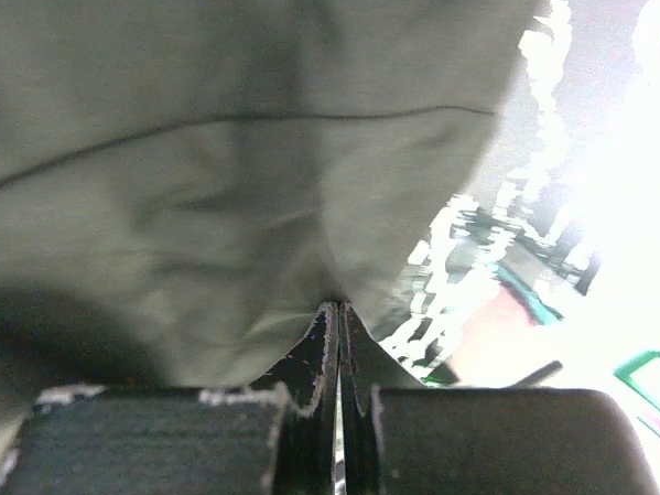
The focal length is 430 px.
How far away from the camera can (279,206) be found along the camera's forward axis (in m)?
0.119

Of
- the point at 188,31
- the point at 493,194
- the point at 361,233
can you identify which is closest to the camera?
the point at 188,31

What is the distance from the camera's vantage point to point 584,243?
0.228 meters

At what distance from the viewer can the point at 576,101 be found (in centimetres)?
15.3

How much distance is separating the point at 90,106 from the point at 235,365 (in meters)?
0.092

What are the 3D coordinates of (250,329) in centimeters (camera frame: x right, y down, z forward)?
(-2.6, 2.7, 14.0)

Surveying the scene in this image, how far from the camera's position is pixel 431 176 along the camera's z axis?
141mm

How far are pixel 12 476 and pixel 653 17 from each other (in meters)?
0.199

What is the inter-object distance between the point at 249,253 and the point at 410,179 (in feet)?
0.181

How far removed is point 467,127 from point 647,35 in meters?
0.078

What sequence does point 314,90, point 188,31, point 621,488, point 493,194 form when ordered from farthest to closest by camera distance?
point 493,194 > point 314,90 > point 188,31 > point 621,488

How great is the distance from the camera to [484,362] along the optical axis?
265 mm

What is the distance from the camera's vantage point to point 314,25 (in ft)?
0.308

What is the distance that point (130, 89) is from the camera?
8.5cm

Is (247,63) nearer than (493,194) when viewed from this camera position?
Yes

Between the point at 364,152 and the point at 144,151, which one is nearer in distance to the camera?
the point at 144,151

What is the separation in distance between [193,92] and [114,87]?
0.015m

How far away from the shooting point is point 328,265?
0.140 metres

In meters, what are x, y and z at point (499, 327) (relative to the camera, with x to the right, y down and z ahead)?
(0.098, 0.047, 0.245)

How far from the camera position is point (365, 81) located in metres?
0.108

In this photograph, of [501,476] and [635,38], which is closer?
[501,476]

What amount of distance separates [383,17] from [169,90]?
0.051 metres

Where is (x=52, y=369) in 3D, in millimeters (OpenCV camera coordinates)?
(-71, 31, 111)
